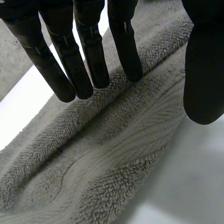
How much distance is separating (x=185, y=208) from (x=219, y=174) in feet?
0.14

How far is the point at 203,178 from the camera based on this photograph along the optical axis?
163mm

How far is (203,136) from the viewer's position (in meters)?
0.18

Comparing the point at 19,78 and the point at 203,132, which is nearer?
the point at 203,132

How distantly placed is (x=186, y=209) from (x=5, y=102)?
0.54 m

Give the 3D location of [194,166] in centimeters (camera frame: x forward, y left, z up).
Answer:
(17.2, -7.7, -5.1)

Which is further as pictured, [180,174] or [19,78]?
[19,78]

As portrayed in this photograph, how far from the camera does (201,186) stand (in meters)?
0.16

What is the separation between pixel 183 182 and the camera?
168 millimetres

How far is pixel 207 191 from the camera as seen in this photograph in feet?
0.51

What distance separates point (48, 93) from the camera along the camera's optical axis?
0.44 metres

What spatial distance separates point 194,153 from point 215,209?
5.1cm

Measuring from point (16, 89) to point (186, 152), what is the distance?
20.91 inches

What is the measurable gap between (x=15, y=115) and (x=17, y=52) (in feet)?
0.80

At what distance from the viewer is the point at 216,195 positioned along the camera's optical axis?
0.15m

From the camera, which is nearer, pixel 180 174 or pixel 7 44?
pixel 180 174

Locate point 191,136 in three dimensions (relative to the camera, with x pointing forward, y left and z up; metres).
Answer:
(0.190, -0.082, -0.025)

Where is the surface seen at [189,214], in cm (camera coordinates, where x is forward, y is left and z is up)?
(15.3, -6.5, -8.5)

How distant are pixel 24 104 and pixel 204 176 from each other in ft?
1.42

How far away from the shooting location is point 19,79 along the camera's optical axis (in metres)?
0.60

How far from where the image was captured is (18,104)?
0.49 m
